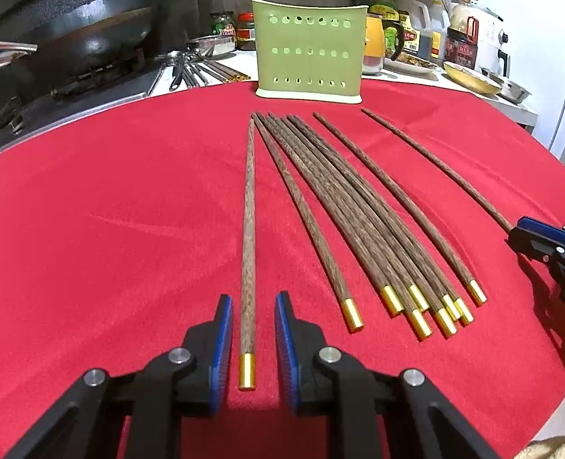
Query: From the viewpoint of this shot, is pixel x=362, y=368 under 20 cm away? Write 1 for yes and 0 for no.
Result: 1
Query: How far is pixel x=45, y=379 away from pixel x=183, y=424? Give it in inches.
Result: The distance is about 3.3 in.
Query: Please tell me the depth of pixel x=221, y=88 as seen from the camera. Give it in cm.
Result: Estimated at 36.2 cm.
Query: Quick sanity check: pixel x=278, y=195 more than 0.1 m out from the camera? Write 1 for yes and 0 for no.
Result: 1
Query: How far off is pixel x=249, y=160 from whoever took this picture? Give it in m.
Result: Looks like 0.220 m.
